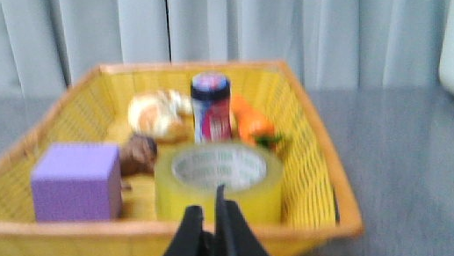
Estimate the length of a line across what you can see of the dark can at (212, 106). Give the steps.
Physical size: about 4.2 cm
Edge pixels: (194, 108), (229, 106)
Apparent size = sqrt((229 - 194)^2 + (108 - 106)^2) = 35 px
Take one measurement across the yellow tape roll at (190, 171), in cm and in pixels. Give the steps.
Physical size: about 10.1 cm
Edge pixels: (155, 179), (280, 183)
Apparent size = sqrt((280 - 155)^2 + (183 - 179)^2) = 125 px
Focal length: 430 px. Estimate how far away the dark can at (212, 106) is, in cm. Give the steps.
Distance = focal length * physical size / apparent size = 430 * 4.2 / 35 = 51.6 cm
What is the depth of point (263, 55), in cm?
77.4
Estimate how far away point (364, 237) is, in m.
0.363
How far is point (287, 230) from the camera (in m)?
0.278
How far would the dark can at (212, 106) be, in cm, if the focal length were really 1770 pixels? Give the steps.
Distance = focal length * physical size / apparent size = 1770 * 4.2 / 35 = 212.4 cm
